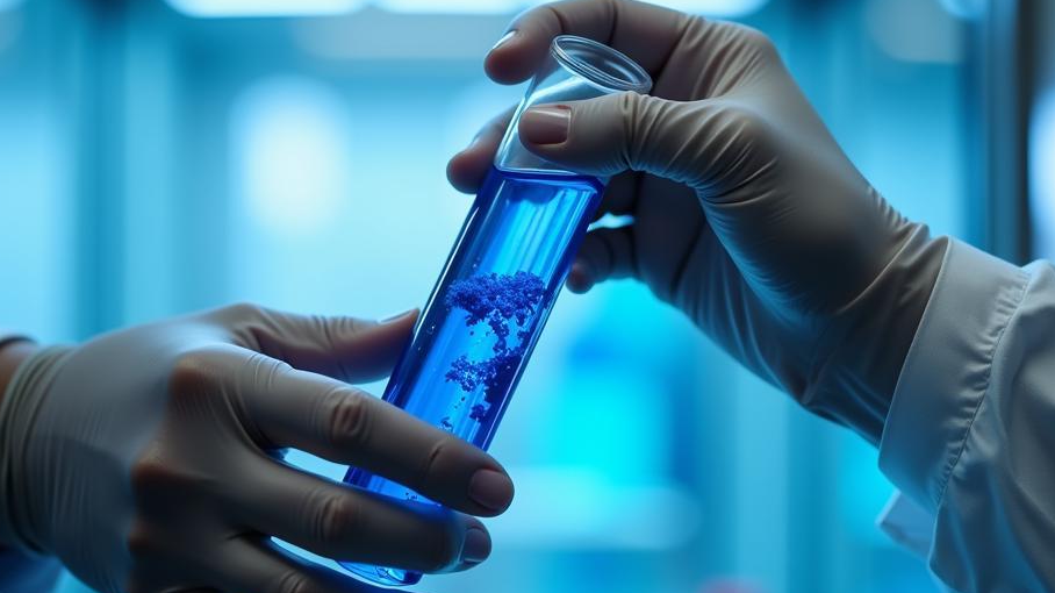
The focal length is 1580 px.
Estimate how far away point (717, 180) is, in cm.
53.8
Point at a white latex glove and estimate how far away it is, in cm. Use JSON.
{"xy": [225, 487], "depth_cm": 52.2}
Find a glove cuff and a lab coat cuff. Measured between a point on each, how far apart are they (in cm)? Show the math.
Glove cuff: at (877, 337), depth ~ 55.7 cm
Lab coat cuff: at (947, 370), depth ~ 53.7 cm
Difference across the image ~ 2.2 cm
Depth difference = 55.7 - 53.7 = 2.0 cm
Straight-line distance = sqrt(difference across the image**2 + depth difference**2) = sqrt(2.2**2 + 2.0**2) = 3.0 cm
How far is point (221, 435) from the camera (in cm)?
52.5
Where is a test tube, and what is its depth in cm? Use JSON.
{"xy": [501, 274], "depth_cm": 52.7}
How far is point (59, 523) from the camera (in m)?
0.556
